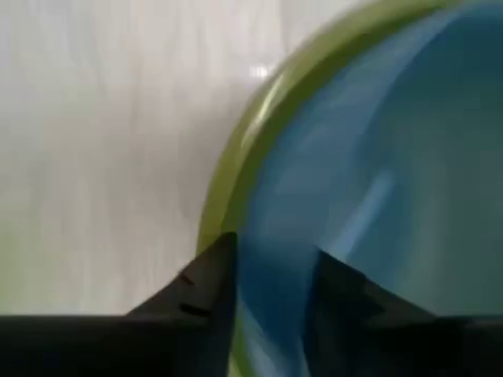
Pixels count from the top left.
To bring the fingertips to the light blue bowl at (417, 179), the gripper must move 2.7in right, 0.4in up and 1.6in forward.
